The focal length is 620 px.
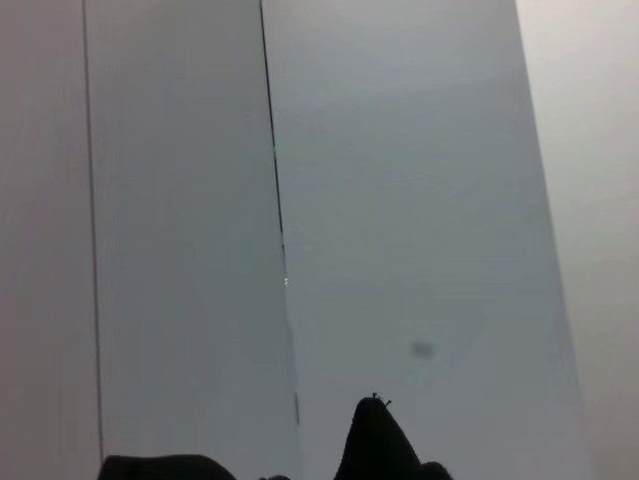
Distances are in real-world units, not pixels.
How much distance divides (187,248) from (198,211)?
0.06 meters

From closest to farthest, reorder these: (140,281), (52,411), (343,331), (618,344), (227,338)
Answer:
(52,411), (140,281), (227,338), (343,331), (618,344)

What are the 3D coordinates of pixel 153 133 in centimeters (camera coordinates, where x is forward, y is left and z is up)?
(72.9, 19.3, 12.5)

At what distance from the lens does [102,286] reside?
615 mm

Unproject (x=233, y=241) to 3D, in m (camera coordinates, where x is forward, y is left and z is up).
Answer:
(0.884, 0.122, -0.001)

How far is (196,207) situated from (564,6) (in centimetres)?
161.6

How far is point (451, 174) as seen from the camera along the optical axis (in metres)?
0.95

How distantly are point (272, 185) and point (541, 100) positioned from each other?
125.4 cm

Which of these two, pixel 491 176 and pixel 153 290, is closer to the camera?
pixel 153 290

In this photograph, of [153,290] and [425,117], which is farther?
[425,117]

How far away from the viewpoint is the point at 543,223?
0.90 meters

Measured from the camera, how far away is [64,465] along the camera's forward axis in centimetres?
55.1

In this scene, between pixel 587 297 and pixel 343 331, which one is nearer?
pixel 343 331

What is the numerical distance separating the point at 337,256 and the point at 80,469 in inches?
20.37

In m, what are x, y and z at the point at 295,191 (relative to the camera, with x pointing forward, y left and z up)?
(1.024, 0.040, 0.079)

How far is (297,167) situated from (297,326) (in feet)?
0.86

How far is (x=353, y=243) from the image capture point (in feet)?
3.22

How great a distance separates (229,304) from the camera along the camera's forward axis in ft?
2.78

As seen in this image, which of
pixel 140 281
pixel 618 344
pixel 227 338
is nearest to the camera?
pixel 140 281

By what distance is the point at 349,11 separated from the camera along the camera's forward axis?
103.9 cm

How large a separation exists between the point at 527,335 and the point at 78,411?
0.60 metres

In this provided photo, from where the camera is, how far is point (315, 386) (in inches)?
38.00

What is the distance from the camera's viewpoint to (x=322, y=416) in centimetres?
95.6
